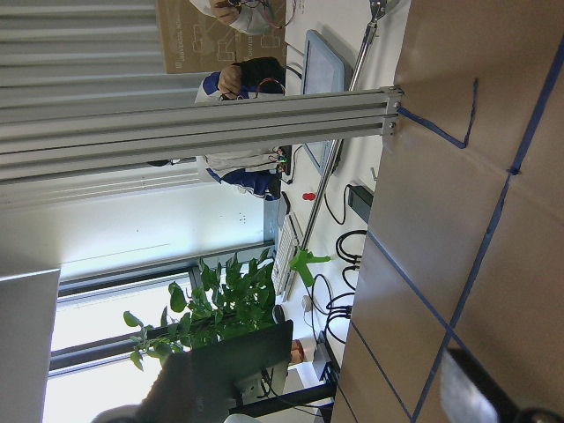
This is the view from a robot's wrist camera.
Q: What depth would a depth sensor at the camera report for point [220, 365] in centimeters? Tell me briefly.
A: The distance from the camera to point [220, 365] is 107.2 cm.
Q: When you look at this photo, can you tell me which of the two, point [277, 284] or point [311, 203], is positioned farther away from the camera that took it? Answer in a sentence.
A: Between point [277, 284] and point [311, 203], the more distant from the lens is point [277, 284].
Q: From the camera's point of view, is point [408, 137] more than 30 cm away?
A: yes
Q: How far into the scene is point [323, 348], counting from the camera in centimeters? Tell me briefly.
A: The scene depth at point [323, 348] is 124.6 cm.
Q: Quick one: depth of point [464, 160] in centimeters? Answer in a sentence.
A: In this image, the depth of point [464, 160] is roughly 49.6 cm.
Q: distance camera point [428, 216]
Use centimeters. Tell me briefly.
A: The camera is separated from point [428, 216] by 57.8 cm.
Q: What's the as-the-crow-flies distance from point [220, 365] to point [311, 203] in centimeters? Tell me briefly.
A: Point [220, 365] and point [311, 203] are 50.9 cm apart.
